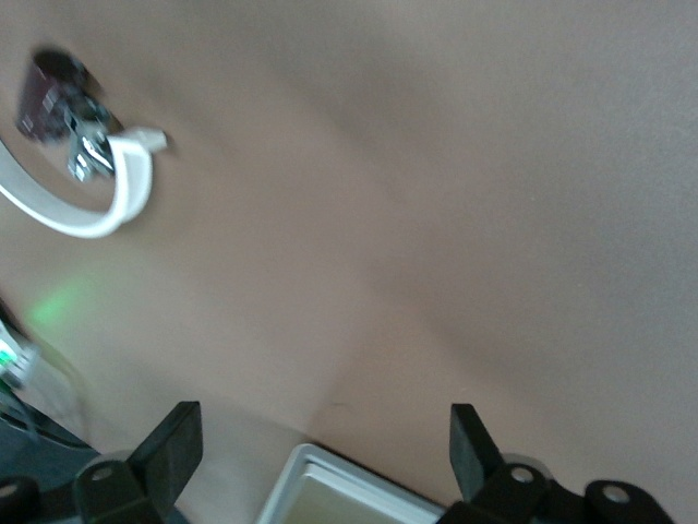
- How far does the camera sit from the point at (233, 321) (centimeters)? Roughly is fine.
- 37 centimeters
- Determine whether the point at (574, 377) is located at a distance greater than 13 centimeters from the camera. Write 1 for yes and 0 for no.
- 1
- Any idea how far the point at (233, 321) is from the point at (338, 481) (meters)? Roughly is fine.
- 0.20 meters
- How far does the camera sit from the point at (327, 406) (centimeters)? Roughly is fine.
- 40 centimeters
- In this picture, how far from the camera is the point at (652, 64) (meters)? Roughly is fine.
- 0.18 meters
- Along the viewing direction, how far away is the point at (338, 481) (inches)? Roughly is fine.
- 17 inches
